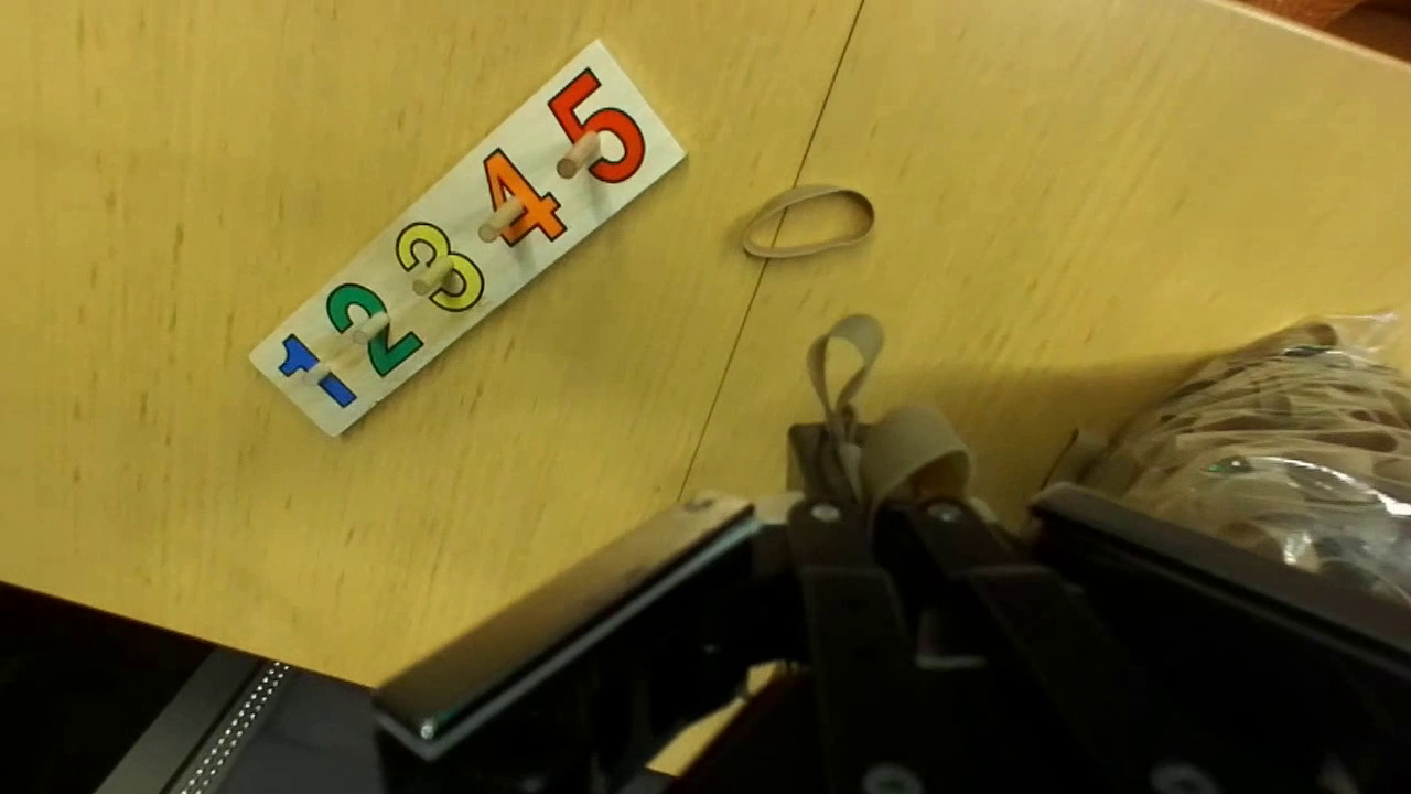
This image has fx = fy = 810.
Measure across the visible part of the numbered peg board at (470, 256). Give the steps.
Actual size ≈ 5.2 cm
Edge pixels: (422, 197), (505, 299)
Size in the image = sqrt((505 - 422)^2 + (299 - 197)^2) = 132 px
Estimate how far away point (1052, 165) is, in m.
0.314
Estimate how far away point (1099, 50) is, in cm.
29.4
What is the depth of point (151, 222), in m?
0.354
